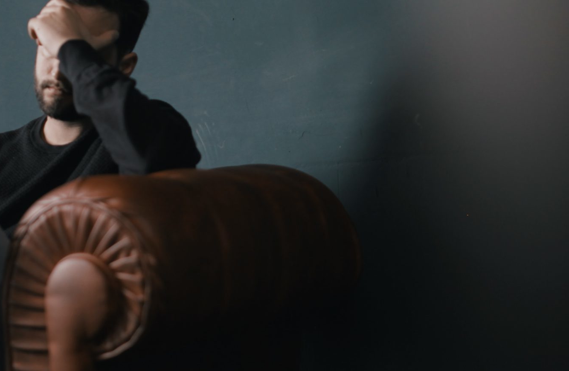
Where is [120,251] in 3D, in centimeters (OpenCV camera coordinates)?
(-19, 8, 97)

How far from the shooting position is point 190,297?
101cm

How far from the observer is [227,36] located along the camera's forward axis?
1.79 metres

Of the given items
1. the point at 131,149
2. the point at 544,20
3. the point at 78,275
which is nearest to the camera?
the point at 78,275

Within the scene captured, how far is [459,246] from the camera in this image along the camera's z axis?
1618 millimetres

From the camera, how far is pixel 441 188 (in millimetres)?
1629

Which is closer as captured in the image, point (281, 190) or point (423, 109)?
point (281, 190)

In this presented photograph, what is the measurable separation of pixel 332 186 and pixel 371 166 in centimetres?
9

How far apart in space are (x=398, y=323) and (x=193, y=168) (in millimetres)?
571

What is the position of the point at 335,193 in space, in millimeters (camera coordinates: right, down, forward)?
(101, 16, 1708)

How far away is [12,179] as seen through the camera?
5.25 feet

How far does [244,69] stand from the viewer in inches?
69.9

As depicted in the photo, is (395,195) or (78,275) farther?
(395,195)

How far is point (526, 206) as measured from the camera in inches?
62.1

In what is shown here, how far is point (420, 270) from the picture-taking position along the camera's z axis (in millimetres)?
1641

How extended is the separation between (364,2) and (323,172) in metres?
0.35

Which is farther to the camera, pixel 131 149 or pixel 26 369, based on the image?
pixel 131 149

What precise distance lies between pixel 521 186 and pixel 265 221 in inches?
23.5

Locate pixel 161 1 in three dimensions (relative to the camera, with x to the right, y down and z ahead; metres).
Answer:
(-0.27, -0.40, 1.85)

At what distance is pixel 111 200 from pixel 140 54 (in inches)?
37.0

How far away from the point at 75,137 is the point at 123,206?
0.67 m

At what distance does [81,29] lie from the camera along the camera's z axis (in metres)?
1.51

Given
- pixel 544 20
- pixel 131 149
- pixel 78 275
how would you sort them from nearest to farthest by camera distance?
pixel 78 275 < pixel 131 149 < pixel 544 20
